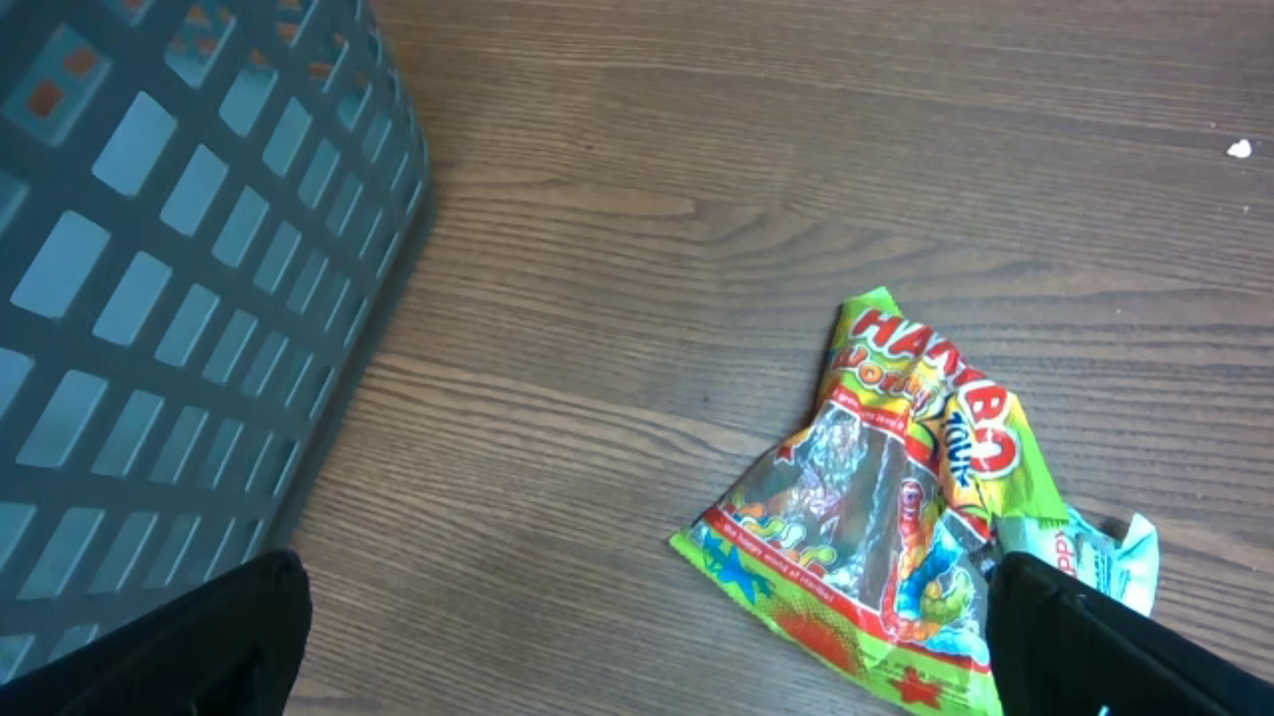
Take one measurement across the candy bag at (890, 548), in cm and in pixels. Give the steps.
Physical size ≈ 13.5 cm
Endpoints: (814, 652), (1007, 392)
Size in the image = sqrt((1007 - 814)^2 + (652 - 392)^2) = 324 px
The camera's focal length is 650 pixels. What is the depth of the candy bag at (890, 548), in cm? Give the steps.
Distance from the camera = focal length * physical size / size in the image = 650 * 13.5 / 324 = 27.1 cm
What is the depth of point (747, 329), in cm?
33.6
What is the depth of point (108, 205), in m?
0.169
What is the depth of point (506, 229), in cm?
36.8
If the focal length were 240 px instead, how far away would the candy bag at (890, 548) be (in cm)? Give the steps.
Distance from the camera = focal length * physical size / size in the image = 240 * 13.5 / 324 = 10.0 cm
